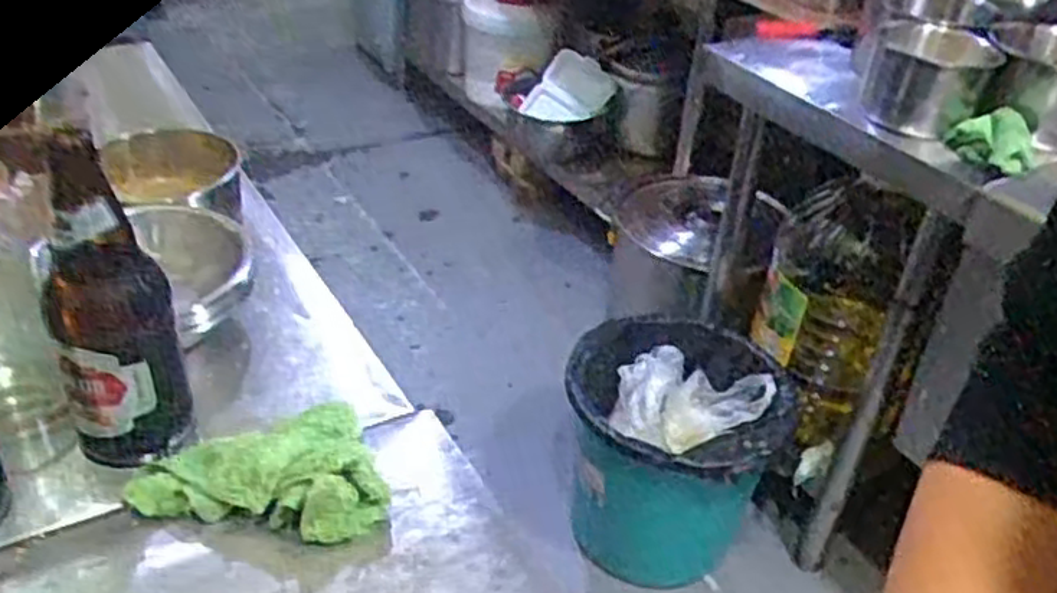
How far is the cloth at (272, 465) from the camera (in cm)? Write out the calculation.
Endpoints: (124, 503), (361, 427)
True span ≈ 16.3 cm
Span in pixels = √((361 − 124)² + (503 − 427)²) = 249 px
Focal length ≈ 940 px
Depth = focal length × true span / span in pixels = 940 × 16.3 / 249 = 61.5 cm
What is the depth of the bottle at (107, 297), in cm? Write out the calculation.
Endpoints: (55, 129), (151, 462)
True span ≈ 22.1 cm
Span in pixels = √((151 − 55)² + (462 − 129)²) = 347 px
Depth = focal length × true span / span in pixels = 940 × 22.1 / 347 = 59.9 cm
